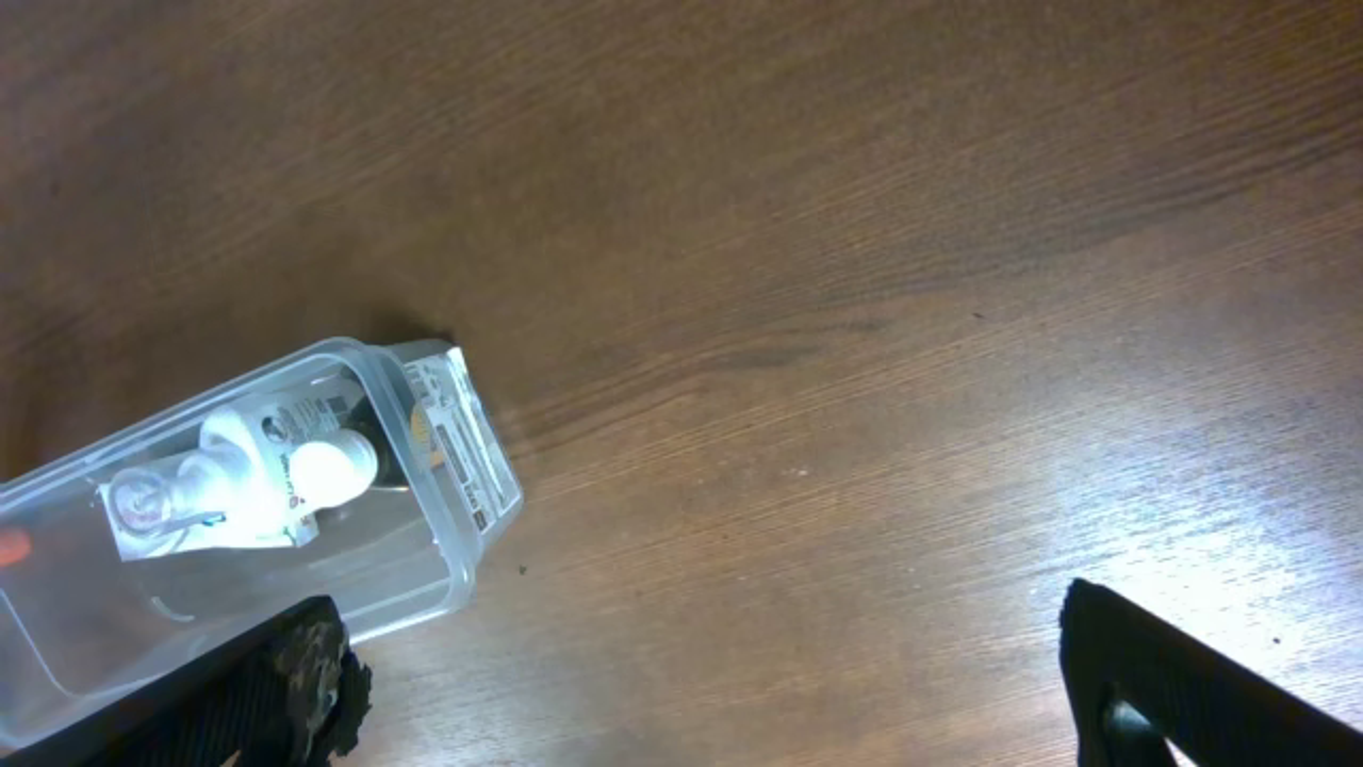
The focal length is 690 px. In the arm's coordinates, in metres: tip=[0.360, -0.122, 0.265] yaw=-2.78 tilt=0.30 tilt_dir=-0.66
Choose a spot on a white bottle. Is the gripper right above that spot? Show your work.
White bottle: pixel (277, 467)
Where the gripper would land: (761, 356)
Gap right in the image ≈ -0.214 m
Gap up in the image ≈ -0.043 m
Image right, in the arm's axes = (cos(yaw), sin(yaw)) = (cos(-2.78), sin(-2.78)) = (-0.935, -0.354)
Image up, in the arm's axes = (-sin(yaw), cos(yaw)) = (0.354, -0.935)
Move = gap right × image right + gap up × image up = -0.214 × (-0.935, -0.354) + (-0.043) × (0.354, -0.935) = (0.185, 0.116) m
New position = tip + move = (0.360, -0.122) + (0.185, 0.116) = (0.545, -0.006) m
Distance to move = √(0.185² + 0.116²) = 0.218 m
Lined up (within 0.02 m)? 0.218 ≥ 0.02, so no
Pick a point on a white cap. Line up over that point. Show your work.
White cap: pixel (333, 465)
Where the gripper would land: (761, 356)
Gap right in the image ≈ -0.171 m
Gap up in the image ≈ -0.034 m
Image right, in the arm's axes = (cos(yaw), sin(yaw)) = (cos(-2.78), sin(-2.78)) = (-0.935, -0.354)
Image up, in the arm's axes = (-sin(yaw), cos(yaw)) = (0.354, -0.935)
Move = gap right × image right + gap up × image up = -0.171 × (-0.935, -0.354) + (-0.034) × (0.354, -0.935) = (0.148, 0.092) m
New position = tip + move = (0.360, -0.122) + (0.148, 0.092) = (0.508, -0.030) m
Distance to move = √(0.148² + 0.092²) = 0.174 m
Already lined up (within 0.02 m)? 0.174 ≥ 0.02, so no
